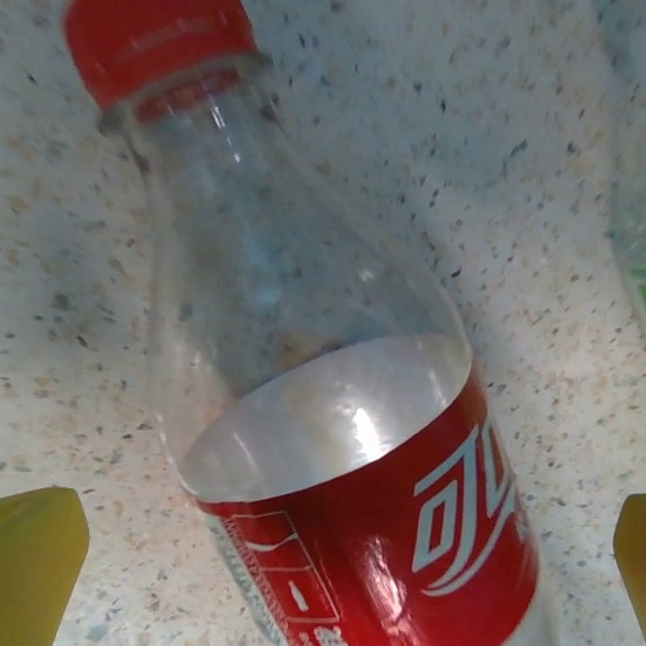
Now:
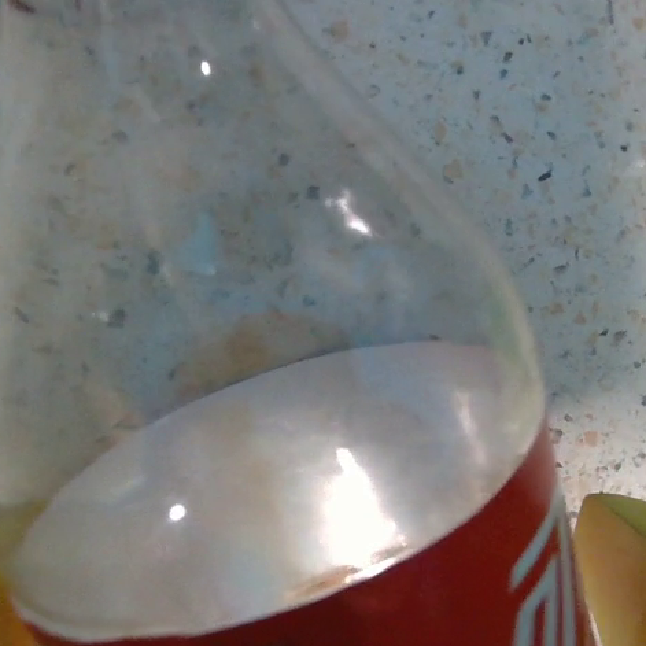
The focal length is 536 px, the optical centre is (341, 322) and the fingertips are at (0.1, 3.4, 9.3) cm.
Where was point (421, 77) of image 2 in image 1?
[376, 202]
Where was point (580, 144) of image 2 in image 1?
[480, 254]
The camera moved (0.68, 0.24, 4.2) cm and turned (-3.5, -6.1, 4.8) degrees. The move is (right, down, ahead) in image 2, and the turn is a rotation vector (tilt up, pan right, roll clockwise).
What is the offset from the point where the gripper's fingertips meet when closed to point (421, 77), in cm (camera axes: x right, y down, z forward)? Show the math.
Match in image 1: (376, 202)
Lens distortion: small
With the camera's turn undone = (376, 202) rotated by (3.5, 6.1, -4.8) degrees = (423, 160)
Parallax in y = 160 − 77 = 83 px
Pixels from centre = 160 − 322 = -162 px
Depth = (focal length × move down − pixels from centre × move ahead) ÷ parallax = (536 × 0.24 − (-162) × 4.2) ÷ 83 = (128.64 − (-680.4)) ÷ 83 = 809.04 ÷ 83 = 9.7 cm
Right of the camera = (x − centre x) × depth ÷ focal length = (421 − 341) × 9.7 ÷ 536 = 1.4 cm
Down from the camera = (y − centre y) × depth ÷ focal length = (77 − 322) × 9.7 ÷ 536 = -4.4 cm
Offset = (right, down, depth) − fingertips = (1.4, -4.4, 9.7) − (0.1, 3.4, 9.3) = (1.3, -7.8, 0.4) cm
If I closed now, would that point be between the fingertips? no
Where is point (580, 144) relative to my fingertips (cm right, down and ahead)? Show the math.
Match in image 1: (480, 254)
Lens distortion: small
With the camera's turn undone = (480, 254) rotated by (3.5, 6.1, -4.8) degrees = (537, 203)
Parallax in y = 203 − 144 = 59 px
Pixels from centre = 203 − 322 = -119 px
Depth = (focal length × move down − pixels from centre × move ahead) ÷ parallax = (536 × 0.24 − (-119) × 4.2) ÷ 59 = (128.64 − (-499.8)) ÷ 59 = 628.44 ÷ 59 = 10.7 cm
Right of the camera = (x − centre x) × depth ÷ focal length = (580 − 341) × 10.7 ÷ 536 = 4.8 cm
Down from the camera = (y − centre y) × depth ÷ focal length = (144 − 322) × 10.7 ÷ 536 = -3.6 cm
Offset = (right, down, depth) − fingertips = (4.8, -3.6, 10.7) − (0.1, 3.4, 9.3) = (4.7, -7.0, 1.4) cm
If I closed now, would that point be between the fingertips? no
